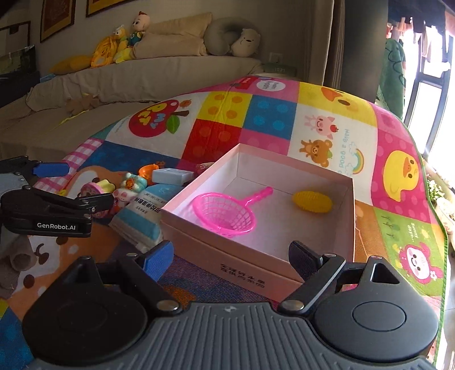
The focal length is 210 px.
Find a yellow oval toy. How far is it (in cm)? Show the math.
Location: (315, 202)
Opposite edges: (310, 211), (314, 191)
Apparent size = √((314 − 310)² + (211 − 191)²) = 20 px
Actual size ≈ 3.2 cm
Distance from the camera = focal length × actual size / apparent size = 210 × 3.2 / 20 = 33.6 cm
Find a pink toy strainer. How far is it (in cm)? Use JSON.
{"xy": [228, 216], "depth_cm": 28.7}
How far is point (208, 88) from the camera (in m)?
0.48
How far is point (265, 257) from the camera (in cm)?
17.3
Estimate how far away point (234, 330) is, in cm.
4.6
